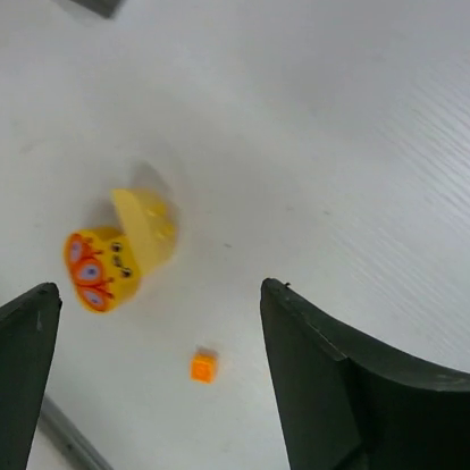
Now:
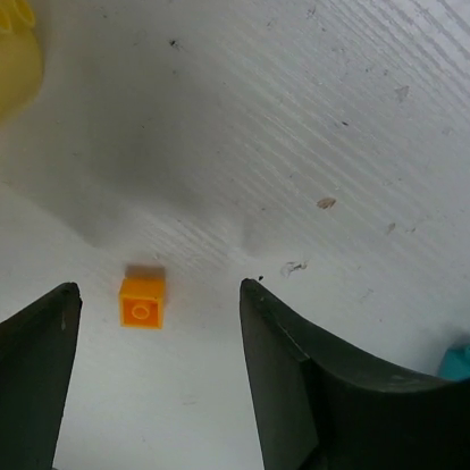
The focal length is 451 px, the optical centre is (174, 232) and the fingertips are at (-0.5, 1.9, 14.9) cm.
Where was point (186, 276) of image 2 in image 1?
[234, 352]
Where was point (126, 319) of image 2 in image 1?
[192, 375]
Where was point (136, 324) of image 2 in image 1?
[197, 378]
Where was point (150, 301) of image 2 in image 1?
[206, 364]
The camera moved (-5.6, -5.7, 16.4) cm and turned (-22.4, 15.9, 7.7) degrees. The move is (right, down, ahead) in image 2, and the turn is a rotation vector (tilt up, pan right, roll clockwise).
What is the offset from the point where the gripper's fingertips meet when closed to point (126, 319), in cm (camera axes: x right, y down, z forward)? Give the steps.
Match in image 1: (192, 375)
Lens distortion: small
With the camera's turn undone = (192, 375) rotated by (22.4, -15.9, -7.7) degrees = (73, 200)
Shift in y = 200 − 319 = -119 px
Pixels from centre = 200 − 232 = -32 px
Depth = (focal length × move down − pixels from centre × move ahead) / shift = (451 × (-5.7) − (-32) × 16.4) / (-119) = (-2570.7 − (-524.8)) / (-119) = -2045.9 / (-119) = 17.2 cm
Right of the camera = (x − centre x) × depth / focal length = (126 − 174) × 17.2 / 451 = -1.8 cm
Down from the camera = (y − centre y) × depth / focal length = (319 − 232) × 17.2 / 451 = 3.3 cm
From the fingertips = (right, down, depth) − fingertips = (-1.8, 3.3, 17.2) − (-0.5, 1.9, 14.9) = (-1.3, 1.4, 2.3) cm
Between the fingers? no
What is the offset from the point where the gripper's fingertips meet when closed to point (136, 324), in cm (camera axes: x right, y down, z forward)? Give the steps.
Match in image 1: (197, 378)
Lens distortion: small
With the camera's turn undone = (197, 378) rotated by (22.4, -15.9, -7.7) degrees = (78, 202)
Shift in y = 202 − 324 = -122 px
Pixels from centre = 202 − 232 = -30 px
Depth = (focal length × move down − pixels from centre × move ahead) / shift = (451 × (-5.7) − (-30) × 16.4) / (-122) = (-2570.7 − (-492)) / (-122) = -2078.7 / (-122) = 17.0 cm
Right of the camera = (x − centre x) × depth / focal length = (136 − 174) × 17.0 / 451 = -1.4 cm
Down from the camera = (y − centre y) × depth / focal length = (324 − 232) × 17.0 / 451 = 3.5 cm
From the fingertips = (right, down, depth) − fingertips = (-1.4, 3.5, 17.0) − (-0.5, 1.9, 14.9) = (-0.9, 1.6, 2.1) cm
Between the fingers? no
